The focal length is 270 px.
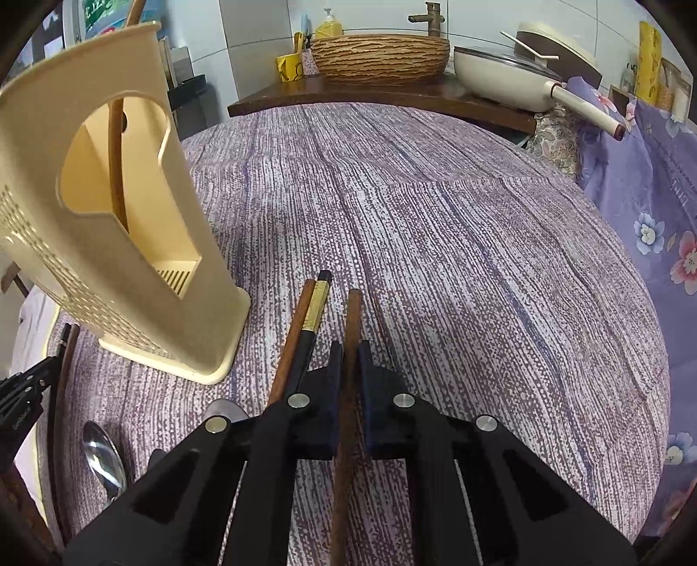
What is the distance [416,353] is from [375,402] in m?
0.057

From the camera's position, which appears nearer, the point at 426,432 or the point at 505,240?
the point at 426,432

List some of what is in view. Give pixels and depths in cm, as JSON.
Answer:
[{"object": "brown chopstick", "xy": [352, 317], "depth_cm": 13.4}]

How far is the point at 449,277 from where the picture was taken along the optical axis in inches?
6.11

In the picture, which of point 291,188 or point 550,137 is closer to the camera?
point 291,188

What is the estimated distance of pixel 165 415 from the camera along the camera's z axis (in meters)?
0.107

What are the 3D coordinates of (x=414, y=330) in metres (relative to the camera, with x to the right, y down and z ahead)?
(0.034, 0.026, 0.136)

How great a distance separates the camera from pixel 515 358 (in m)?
0.120

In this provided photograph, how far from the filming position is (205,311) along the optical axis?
0.111m

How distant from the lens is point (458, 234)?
0.179 metres

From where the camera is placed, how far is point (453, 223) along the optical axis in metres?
0.189

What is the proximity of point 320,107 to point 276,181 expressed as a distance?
0.267 metres

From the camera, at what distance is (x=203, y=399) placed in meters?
0.116

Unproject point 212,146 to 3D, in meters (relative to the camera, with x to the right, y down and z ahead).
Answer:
(-0.212, -0.209, 0.338)

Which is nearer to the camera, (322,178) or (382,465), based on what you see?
(382,465)

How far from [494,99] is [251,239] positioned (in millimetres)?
598

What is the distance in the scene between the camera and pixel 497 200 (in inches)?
8.05

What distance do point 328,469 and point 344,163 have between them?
0.246m
